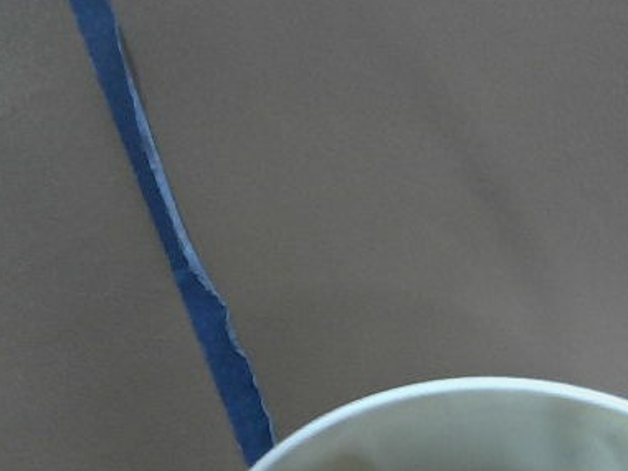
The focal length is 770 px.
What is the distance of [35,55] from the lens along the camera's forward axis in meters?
0.196

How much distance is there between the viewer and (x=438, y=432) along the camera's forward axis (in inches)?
6.51

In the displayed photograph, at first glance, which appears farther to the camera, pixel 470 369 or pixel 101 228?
pixel 101 228

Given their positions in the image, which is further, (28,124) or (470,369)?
(28,124)

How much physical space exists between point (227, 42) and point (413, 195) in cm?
5.8

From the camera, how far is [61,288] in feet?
0.652

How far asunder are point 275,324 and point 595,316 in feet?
0.240

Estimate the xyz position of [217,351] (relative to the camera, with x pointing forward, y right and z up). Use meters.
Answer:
(0.189, -0.023, -0.028)

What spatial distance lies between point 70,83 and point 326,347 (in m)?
0.092

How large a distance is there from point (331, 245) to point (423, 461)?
0.053 m

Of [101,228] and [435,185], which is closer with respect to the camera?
[435,185]

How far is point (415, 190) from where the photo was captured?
0.570 feet

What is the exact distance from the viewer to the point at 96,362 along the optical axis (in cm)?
19.7

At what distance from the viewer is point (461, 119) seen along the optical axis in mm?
170

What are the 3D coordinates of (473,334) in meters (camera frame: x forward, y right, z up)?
(0.172, 0.036, -0.022)

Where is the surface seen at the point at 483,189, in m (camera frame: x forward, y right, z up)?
(0.170, 0.038, 0.010)

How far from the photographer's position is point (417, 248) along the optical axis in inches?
6.87

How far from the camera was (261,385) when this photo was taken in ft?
0.611

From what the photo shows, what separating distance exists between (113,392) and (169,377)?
0.053 ft

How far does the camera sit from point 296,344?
0.183 meters

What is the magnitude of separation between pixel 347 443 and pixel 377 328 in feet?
0.092
